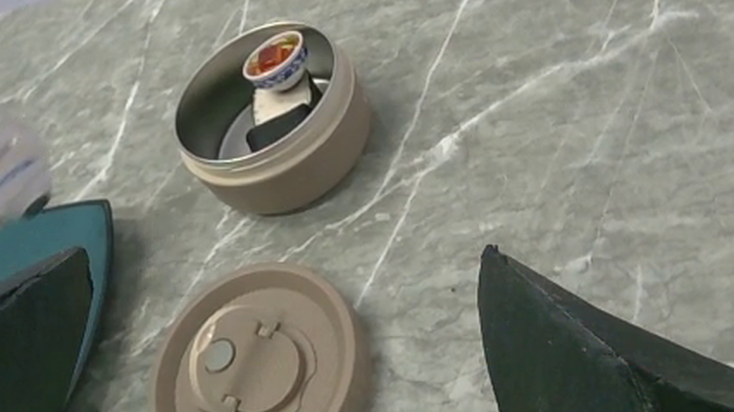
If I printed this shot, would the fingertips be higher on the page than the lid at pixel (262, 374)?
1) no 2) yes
2
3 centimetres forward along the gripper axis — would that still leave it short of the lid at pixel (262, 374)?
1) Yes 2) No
1
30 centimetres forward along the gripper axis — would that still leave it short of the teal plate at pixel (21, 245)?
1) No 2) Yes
1
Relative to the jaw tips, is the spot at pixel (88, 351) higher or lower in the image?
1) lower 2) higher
1
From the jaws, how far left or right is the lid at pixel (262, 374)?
1.5 centimetres to the left.
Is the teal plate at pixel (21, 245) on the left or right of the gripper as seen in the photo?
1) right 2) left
2
